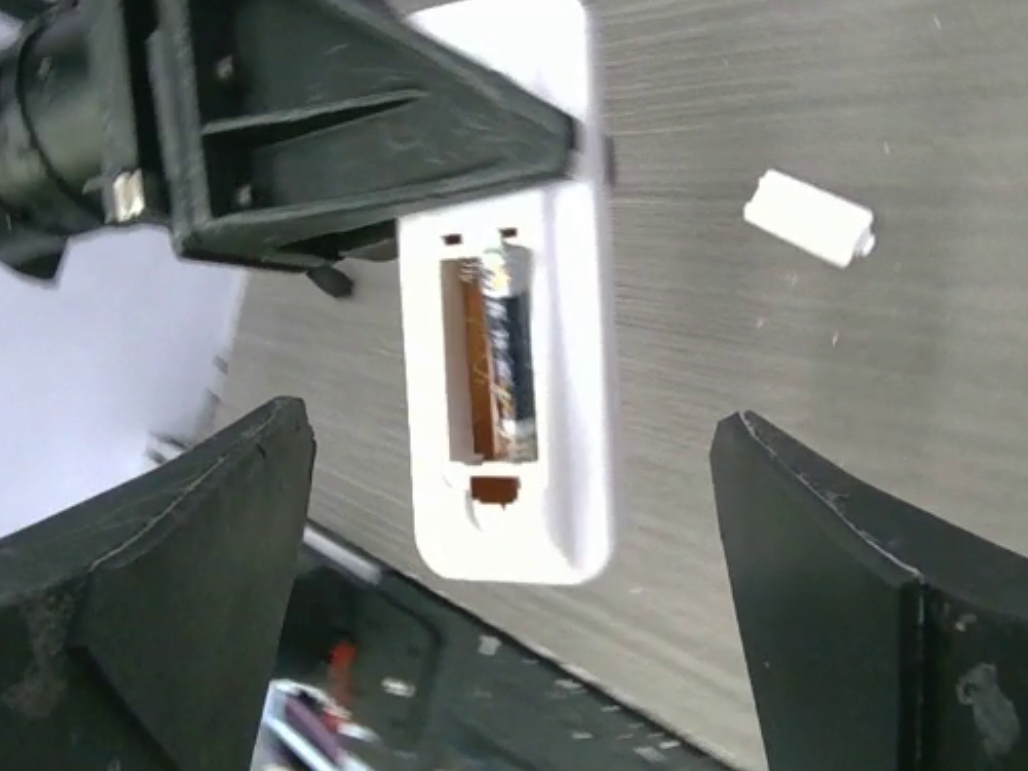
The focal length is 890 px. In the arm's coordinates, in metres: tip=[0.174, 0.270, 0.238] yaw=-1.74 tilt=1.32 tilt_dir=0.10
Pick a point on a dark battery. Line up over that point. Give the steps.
Dark battery: at (501, 261)
Where the gripper would land: (985, 530)
Gap right in the picture ≈ -0.021 m
Gap up in the picture ≈ 0.043 m
Picture right, in the arm's axes = (cos(yaw), sin(yaw)) = (cos(-1.74), sin(-1.74)) = (-0.168, -0.986)
Picture up, in the arm's axes = (-sin(yaw), cos(yaw)) = (0.986, -0.168)
Move = gap right * picture right + gap up * picture up = -0.021 * (-0.168, -0.986) + 0.043 * (0.986, -0.168) = (0.046, 0.013) m
New position = tip + move = (0.174, 0.270) + (0.046, 0.013) = (0.220, 0.283) m
Length of the move = sqrt(0.046^2 + 0.013^2) = 0.048 m
Lined up before the move (within 0.02 m)? 0.048 >= 0.02, so no
